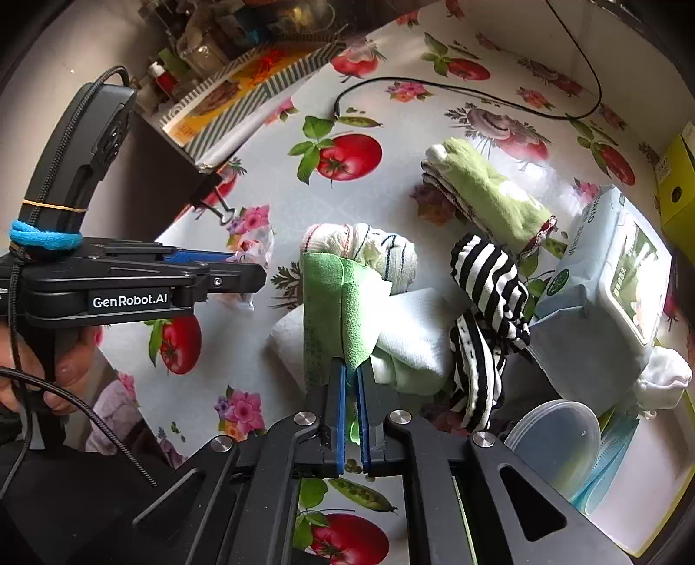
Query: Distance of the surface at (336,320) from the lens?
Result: 11.9 centimetres.
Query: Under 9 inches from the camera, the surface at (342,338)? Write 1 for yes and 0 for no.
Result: 1
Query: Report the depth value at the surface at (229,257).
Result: 17.9 centimetres.
